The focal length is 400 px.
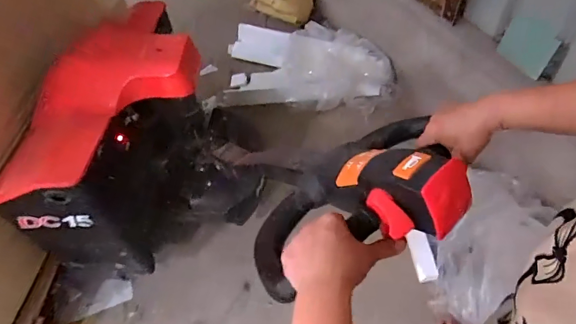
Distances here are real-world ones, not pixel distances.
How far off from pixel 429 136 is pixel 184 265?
1158 millimetres

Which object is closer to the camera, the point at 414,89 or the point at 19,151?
the point at 19,151

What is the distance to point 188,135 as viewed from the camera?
1277mm

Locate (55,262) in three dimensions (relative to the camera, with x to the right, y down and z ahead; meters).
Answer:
(-0.624, 0.269, 1.255)

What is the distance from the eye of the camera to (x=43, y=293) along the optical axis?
1.243 meters

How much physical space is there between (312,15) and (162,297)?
5.031ft

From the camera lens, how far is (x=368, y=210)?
1.506 feet

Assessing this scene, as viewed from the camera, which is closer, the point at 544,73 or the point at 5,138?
the point at 5,138

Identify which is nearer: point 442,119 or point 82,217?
point 442,119

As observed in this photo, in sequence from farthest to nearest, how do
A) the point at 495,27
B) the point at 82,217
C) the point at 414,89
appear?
the point at 414,89 → the point at 495,27 → the point at 82,217

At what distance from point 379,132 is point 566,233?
1.327 feet

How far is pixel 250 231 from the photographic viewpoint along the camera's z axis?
1.507 m

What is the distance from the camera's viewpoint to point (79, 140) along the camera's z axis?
42.07 inches

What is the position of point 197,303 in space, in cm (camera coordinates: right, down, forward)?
(-27.0, 44.1, 137.5)

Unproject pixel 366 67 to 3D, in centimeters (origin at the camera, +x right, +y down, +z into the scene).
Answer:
(35.2, -42.0, 170.3)

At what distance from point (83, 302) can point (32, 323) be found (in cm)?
16.1

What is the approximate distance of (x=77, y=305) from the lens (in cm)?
136.3

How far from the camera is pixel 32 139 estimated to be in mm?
1054

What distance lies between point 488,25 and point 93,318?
1.628 m

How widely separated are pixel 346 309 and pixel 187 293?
1146 mm

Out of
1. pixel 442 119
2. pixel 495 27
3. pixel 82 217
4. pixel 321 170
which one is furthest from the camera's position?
pixel 495 27

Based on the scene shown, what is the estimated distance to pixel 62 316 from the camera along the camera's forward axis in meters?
1.337

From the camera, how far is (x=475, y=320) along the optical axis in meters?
1.106
